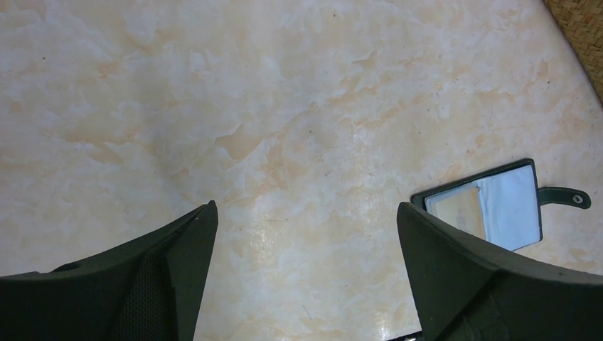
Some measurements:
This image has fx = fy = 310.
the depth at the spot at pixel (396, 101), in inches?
12.3 inches, roughly.

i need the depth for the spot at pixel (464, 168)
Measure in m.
Roughly 0.339 metres.

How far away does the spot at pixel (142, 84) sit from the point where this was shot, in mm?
Around 262 millimetres.

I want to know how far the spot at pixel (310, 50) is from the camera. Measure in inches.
The camera is 11.4 inches from the spot at pixel (310, 50).

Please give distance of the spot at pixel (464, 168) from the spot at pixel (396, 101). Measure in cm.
The distance is about 11.1 centimetres.

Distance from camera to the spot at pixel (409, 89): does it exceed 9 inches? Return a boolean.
True

